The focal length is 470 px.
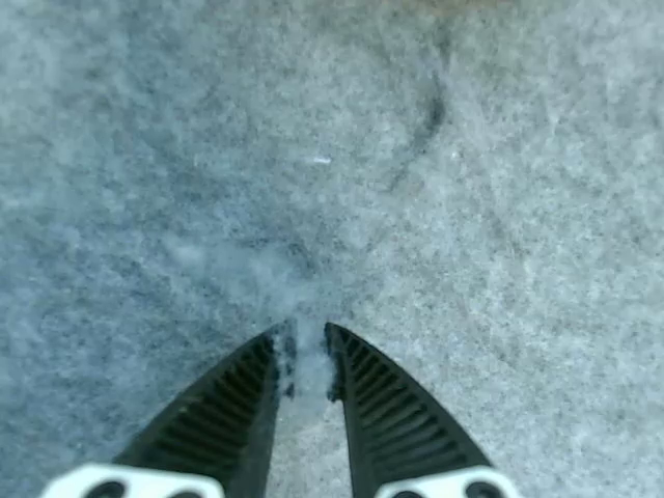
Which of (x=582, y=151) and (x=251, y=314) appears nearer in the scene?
(x=251, y=314)

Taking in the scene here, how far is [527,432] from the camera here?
140 millimetres

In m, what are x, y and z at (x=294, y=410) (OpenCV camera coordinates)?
(-0.014, 0.044, 0.129)

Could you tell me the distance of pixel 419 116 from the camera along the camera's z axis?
0.141m

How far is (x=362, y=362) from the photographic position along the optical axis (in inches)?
4.43

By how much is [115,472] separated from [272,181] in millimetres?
83

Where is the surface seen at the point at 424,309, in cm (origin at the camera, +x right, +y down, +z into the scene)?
(2.4, 1.8, 13.7)

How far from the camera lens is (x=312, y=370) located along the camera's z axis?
5.12 inches

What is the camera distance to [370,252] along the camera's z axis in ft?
0.445

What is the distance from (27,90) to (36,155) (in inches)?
0.69

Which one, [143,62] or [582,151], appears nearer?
[143,62]

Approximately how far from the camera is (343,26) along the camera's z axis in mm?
140

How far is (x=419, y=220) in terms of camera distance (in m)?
0.139

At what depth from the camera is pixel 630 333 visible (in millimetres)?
148

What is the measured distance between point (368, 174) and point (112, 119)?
0.235ft

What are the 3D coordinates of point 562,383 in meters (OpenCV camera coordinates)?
(0.067, 0.041, 0.143)

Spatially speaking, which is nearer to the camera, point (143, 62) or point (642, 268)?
point (143, 62)

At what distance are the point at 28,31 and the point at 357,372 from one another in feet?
0.408

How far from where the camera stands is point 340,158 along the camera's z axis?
13.6cm

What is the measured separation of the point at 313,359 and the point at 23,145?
95 mm

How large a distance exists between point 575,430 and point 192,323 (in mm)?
117
